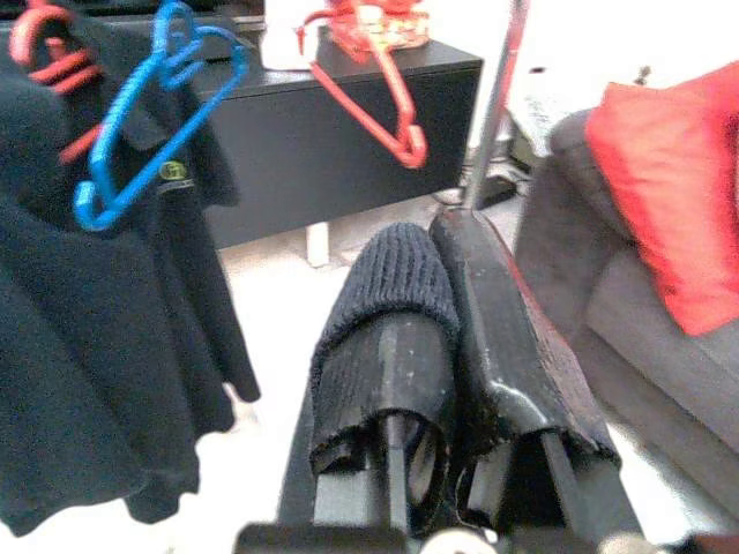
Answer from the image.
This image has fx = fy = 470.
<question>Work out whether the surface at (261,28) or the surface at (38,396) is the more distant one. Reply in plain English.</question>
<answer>My answer is the surface at (261,28).</answer>
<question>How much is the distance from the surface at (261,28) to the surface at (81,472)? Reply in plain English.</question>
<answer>Approximately 37.0 inches.</answer>
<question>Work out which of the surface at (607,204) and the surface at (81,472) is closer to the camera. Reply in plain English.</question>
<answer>Should be the surface at (81,472).</answer>
